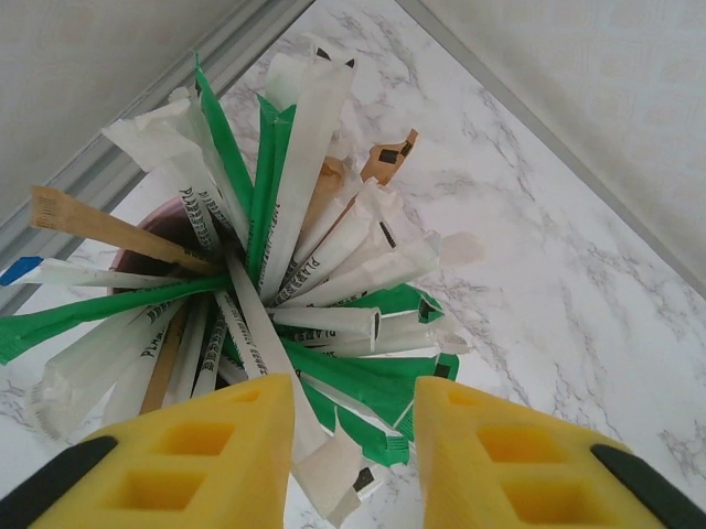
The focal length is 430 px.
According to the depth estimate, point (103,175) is thirty-two centimetres from the camera.
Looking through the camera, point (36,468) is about twenty-nine centimetres away.
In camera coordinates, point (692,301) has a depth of forty-nine centimetres.
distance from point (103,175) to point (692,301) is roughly sixty-two centimetres
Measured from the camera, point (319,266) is nineteen centimetres away.
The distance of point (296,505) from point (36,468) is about eighteen centimetres.
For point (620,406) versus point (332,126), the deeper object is point (620,406).
